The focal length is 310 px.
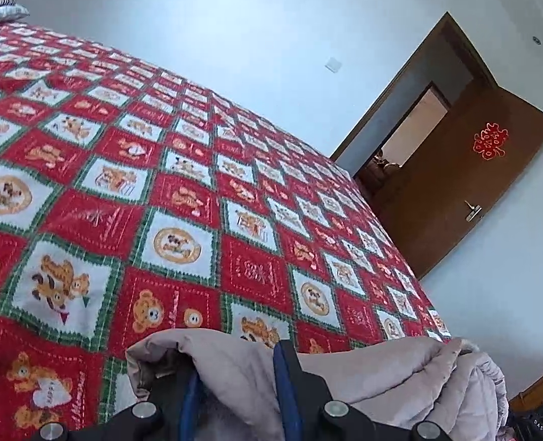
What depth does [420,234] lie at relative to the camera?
2284 mm

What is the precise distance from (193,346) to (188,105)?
76.8 centimetres

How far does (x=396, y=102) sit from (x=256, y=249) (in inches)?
163.36

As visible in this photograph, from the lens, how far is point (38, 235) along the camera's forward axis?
8.21 inches

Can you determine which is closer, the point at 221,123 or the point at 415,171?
the point at 221,123

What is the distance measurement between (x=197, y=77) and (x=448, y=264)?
84.41 inches

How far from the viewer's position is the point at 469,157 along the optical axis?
2083 millimetres

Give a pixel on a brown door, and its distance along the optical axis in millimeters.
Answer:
(461, 183), 2088 millimeters

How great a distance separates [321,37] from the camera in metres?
1.765

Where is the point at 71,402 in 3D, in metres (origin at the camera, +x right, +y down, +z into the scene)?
(-0.122, 0.109, 0.138)

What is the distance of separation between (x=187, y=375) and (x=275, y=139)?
0.957 meters

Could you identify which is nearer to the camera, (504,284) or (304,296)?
(304,296)

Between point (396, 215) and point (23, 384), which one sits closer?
point (23, 384)

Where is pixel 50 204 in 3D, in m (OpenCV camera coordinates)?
(-0.208, -0.023, 0.245)

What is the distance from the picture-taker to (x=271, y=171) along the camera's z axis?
0.694m

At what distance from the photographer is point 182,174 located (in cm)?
42.2

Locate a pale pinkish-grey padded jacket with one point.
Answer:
(385, 376)

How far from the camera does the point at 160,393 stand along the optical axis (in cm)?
7.9

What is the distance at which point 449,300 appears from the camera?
1.926 m
